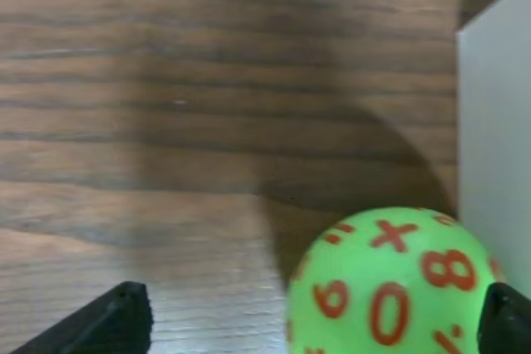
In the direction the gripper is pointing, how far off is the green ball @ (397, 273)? Approx. 1.7 centimetres.
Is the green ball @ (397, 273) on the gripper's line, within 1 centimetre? No.
